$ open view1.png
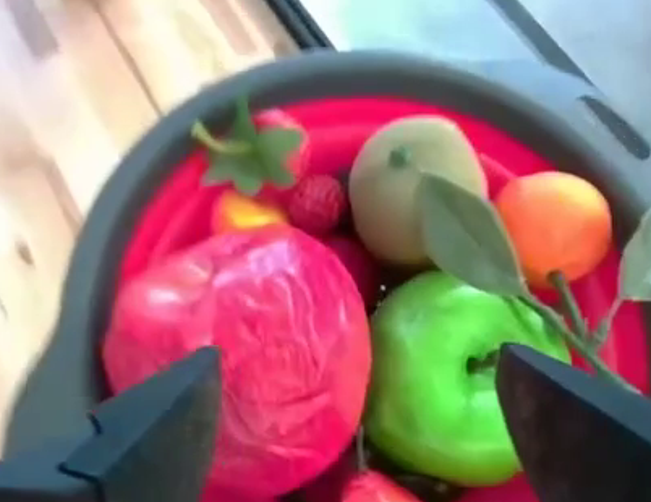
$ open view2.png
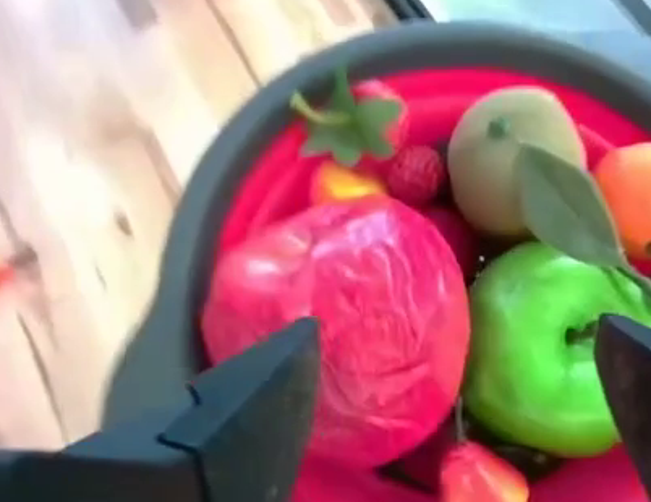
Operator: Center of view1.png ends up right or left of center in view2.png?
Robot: Right.
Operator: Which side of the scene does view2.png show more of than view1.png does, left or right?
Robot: Left.
